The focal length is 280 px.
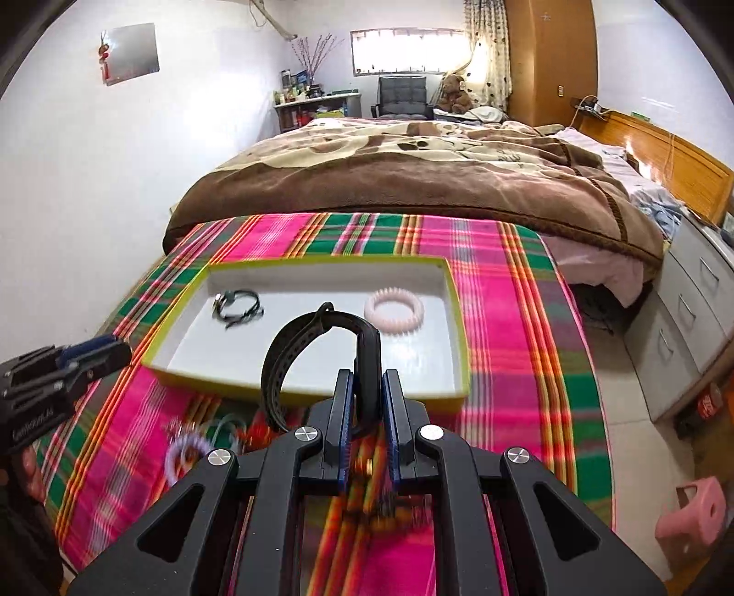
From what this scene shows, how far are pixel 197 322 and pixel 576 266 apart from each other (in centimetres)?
84.3

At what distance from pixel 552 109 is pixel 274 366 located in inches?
92.47

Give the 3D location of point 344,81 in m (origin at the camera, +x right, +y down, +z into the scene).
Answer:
(-0.203, -2.269, 2.160)

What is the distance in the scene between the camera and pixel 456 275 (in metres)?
0.300

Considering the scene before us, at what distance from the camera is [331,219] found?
0.417 m

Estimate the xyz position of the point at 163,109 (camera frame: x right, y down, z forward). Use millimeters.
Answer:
(-1179, -1160, 1016)

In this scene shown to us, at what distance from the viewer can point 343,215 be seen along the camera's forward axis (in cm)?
42.5

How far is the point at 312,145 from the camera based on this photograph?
3.041ft

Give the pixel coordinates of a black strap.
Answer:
(317, 349)

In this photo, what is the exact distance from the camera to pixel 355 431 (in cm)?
10.9

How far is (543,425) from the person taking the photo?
0.552ft

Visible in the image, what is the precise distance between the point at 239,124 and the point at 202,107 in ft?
1.426

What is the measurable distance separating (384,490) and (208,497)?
135mm

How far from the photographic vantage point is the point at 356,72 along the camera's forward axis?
2.101 m

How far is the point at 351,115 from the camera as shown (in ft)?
7.212

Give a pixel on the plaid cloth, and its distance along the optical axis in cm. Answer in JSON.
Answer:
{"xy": [514, 330], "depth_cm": 23.6}

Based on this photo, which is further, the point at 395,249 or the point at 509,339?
the point at 395,249

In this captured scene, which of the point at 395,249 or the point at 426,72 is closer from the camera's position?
the point at 395,249

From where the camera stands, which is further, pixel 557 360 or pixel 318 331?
pixel 557 360
